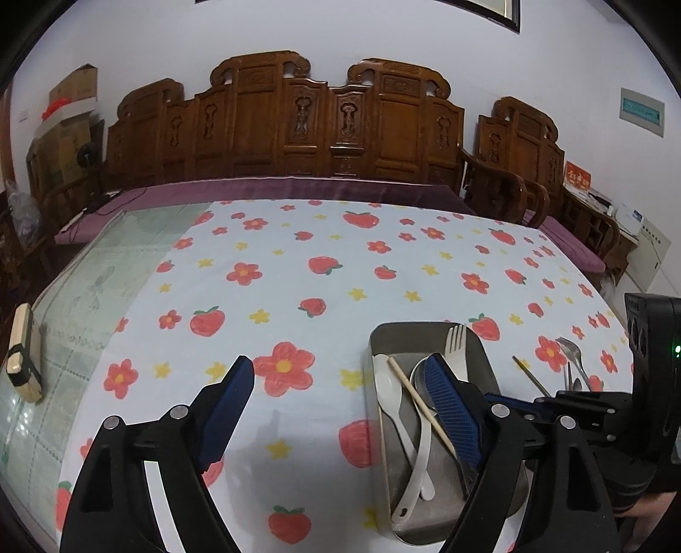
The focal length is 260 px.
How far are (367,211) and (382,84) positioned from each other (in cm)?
90.6

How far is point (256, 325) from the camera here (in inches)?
12.39

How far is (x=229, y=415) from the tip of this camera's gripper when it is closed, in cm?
6.3

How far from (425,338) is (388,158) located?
3.698 feet

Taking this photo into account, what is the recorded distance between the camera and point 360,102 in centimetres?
102.8

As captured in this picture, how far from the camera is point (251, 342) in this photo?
295mm

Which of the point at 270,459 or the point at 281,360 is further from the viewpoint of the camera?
the point at 281,360

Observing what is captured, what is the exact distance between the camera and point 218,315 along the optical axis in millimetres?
322

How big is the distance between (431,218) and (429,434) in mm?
534

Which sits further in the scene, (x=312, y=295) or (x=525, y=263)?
(x=525, y=263)

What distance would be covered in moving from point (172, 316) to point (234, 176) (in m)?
1.083

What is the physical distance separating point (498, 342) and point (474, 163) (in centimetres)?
100.0

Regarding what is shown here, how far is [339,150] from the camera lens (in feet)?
3.709

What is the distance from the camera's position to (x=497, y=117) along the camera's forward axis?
40.05 inches

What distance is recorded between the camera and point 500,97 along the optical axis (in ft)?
3.147

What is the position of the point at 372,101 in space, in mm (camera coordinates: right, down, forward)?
(158, -913, 1023)

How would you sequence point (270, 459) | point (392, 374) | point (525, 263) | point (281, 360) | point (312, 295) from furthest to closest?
point (525, 263) → point (312, 295) → point (281, 360) → point (392, 374) → point (270, 459)

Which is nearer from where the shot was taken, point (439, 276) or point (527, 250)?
point (439, 276)

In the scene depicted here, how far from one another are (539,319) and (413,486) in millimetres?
360

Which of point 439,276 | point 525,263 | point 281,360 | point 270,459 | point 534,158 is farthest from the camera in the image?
point 534,158

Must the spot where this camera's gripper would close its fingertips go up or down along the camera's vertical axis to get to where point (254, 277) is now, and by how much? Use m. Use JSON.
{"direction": "up", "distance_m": 0.052}

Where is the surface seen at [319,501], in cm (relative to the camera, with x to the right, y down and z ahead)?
(-1.7, 18.0, 16.8)

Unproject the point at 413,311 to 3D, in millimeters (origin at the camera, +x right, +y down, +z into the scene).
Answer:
(102, 30, 354)

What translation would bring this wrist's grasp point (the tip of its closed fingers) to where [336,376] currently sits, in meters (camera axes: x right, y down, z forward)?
(-0.004, 0.058, 0.140)

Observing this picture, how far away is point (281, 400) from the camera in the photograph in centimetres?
24.3

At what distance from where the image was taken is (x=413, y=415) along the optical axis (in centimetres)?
23.5

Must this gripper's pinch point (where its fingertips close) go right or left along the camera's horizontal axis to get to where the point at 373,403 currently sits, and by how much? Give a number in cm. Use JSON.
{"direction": "right", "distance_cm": 3.0}
